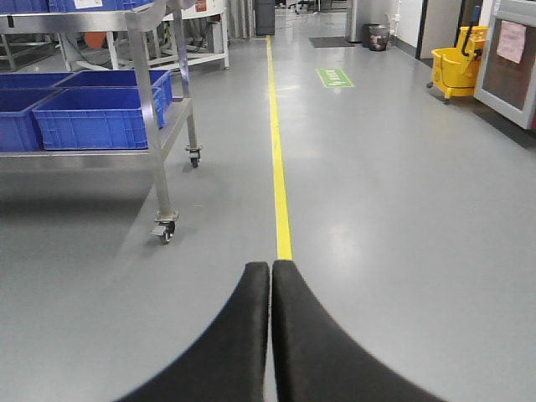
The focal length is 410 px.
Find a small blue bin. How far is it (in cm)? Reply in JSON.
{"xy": [82, 117], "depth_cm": 158.2}
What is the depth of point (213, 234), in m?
1.770
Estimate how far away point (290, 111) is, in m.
3.224
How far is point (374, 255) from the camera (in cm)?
160.3
